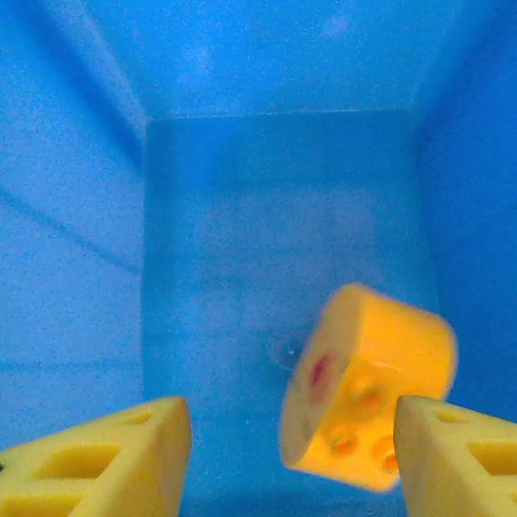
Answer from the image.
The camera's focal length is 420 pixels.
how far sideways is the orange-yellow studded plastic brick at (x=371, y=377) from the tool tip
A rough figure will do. Right: 0.02 m.
